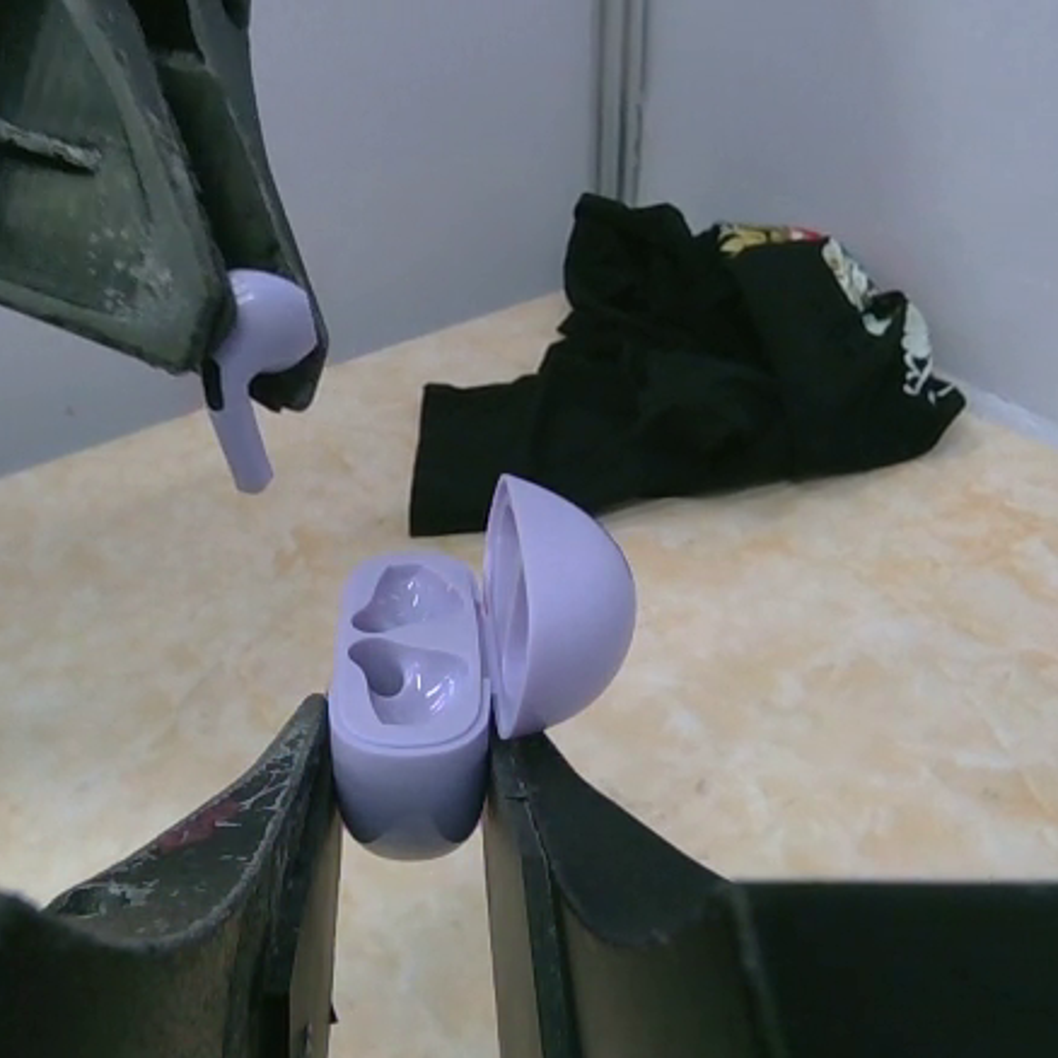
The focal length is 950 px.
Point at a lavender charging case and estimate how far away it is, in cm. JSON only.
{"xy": [445, 663], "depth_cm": 12.5}
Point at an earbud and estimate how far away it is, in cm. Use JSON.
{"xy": [269, 339], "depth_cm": 13.0}
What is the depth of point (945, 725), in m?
0.44
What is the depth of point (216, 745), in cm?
46.1
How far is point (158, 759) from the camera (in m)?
0.46
